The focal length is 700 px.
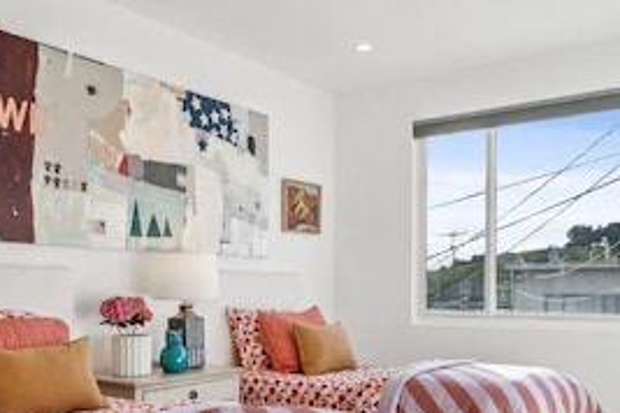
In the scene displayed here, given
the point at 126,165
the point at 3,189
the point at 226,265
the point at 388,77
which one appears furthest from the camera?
the point at 388,77

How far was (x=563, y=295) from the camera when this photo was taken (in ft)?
15.2

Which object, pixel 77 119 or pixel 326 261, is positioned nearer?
pixel 77 119

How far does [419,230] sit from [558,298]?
1100mm

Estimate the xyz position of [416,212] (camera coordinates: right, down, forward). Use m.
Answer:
(0.78, 0.07, 5.25)

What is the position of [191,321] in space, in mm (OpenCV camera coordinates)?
(-646, 628, 3696)

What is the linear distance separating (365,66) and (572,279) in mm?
1965

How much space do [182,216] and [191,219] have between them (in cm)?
8

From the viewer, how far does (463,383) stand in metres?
3.00

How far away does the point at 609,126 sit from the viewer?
15.2ft

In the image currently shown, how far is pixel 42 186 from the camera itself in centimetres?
328

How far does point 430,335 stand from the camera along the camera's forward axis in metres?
4.91

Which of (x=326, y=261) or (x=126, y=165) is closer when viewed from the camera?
(x=126, y=165)

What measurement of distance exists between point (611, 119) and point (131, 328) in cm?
324

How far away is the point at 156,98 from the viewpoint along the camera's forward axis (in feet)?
13.0

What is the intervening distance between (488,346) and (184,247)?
2152 mm

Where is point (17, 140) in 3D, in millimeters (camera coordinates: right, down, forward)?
(-1348, -294, 3202)

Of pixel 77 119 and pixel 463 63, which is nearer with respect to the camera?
pixel 77 119

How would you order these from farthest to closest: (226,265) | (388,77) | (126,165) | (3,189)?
(388,77) → (226,265) → (126,165) → (3,189)

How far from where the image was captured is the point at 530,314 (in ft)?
15.4

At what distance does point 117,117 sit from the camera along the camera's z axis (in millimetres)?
3696

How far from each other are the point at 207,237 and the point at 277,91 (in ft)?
4.28

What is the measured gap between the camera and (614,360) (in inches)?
166
